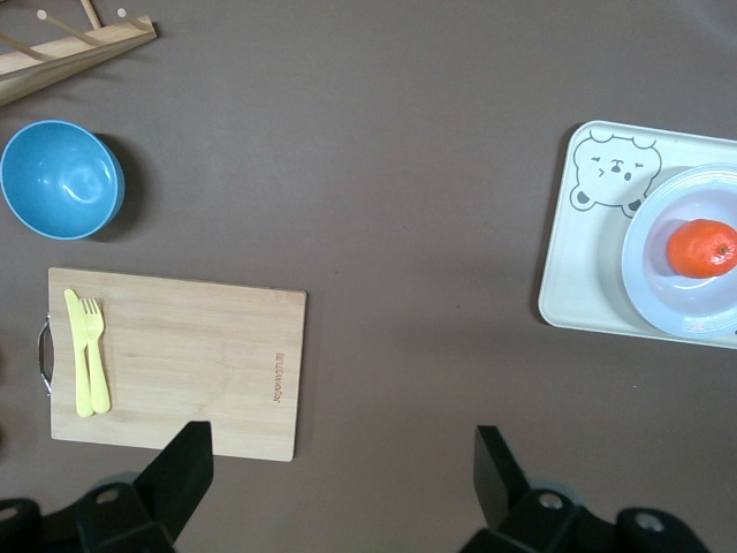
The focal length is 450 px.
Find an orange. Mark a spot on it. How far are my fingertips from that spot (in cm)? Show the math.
Where the fingertips would meet: pixel (344, 450), depth ≈ 16.4 cm
Orange: pixel (703, 249), depth ≈ 52.6 cm
Forward = object depth − fingertip depth = 52.6 − 16.4 = 36.2 cm
Right of the fingertips ≈ 40.4 cm
Down from the fingertips ≈ -10.0 cm
Straight-line distance = √(forward² + right² + down²) = √(36.2² + 40.4² + (-10.0)²) = 55.2 cm
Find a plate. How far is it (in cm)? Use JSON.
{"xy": [662, 289], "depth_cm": 59.1}
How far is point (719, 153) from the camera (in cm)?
56.6
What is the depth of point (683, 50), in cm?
54.7
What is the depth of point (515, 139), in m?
0.56
